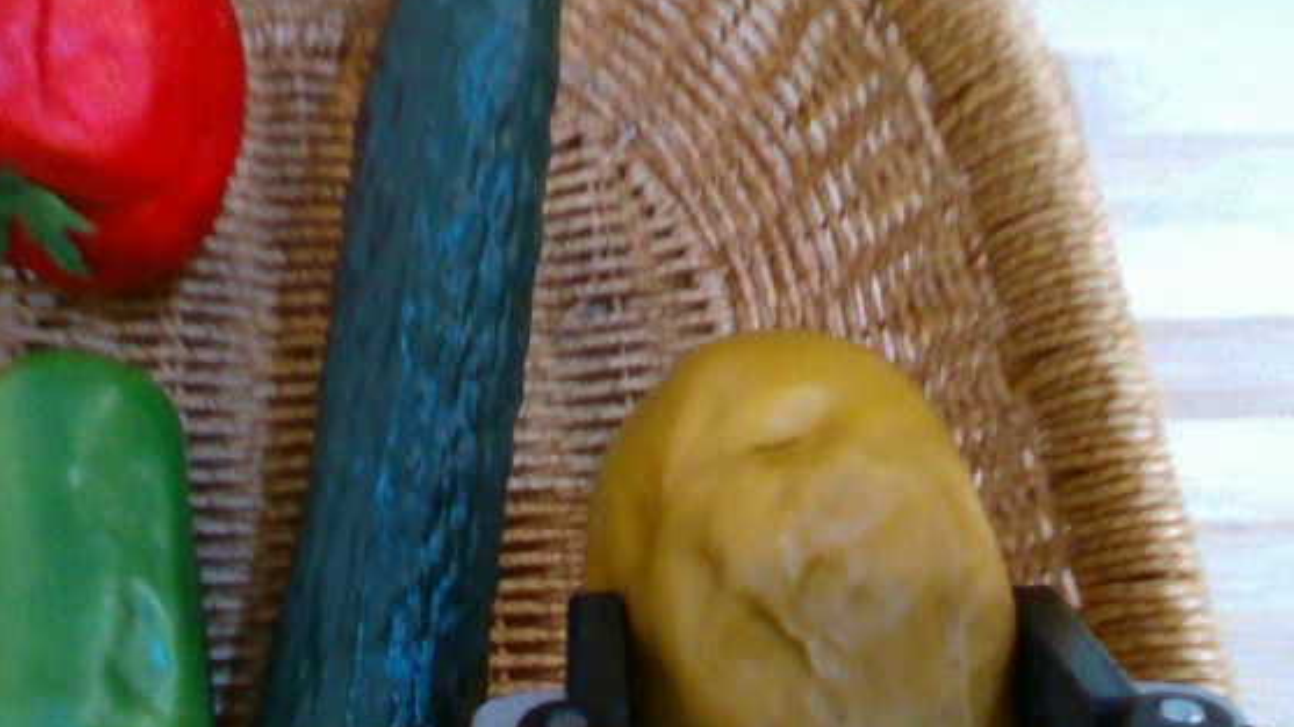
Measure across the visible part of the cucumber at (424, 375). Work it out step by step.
True size ≈ 3.5 cm
Edge pixels: (327, 358), (521, 392)
Size in pixels = √((521 − 327)² + (392 − 358)²) = 197 px
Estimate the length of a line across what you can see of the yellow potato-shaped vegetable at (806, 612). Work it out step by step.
True size ≈ 4.6 cm
Edge pixels: (633, 631), (1009, 591)
Size in pixels = √((1009 − 633)² + (631 − 591)²) = 378 px
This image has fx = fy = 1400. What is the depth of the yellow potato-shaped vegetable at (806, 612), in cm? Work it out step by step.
Depth = focal length × true size / size in pixels = 1400 × 4.6 / 378 = 17.0 cm
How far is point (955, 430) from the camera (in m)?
0.264
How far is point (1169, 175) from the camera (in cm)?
33.7
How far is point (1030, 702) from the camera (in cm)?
16.7
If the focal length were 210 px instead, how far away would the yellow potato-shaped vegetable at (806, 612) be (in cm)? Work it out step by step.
Depth = focal length × true size / size in pixels = 210 × 4.6 / 378 = 2.6 cm
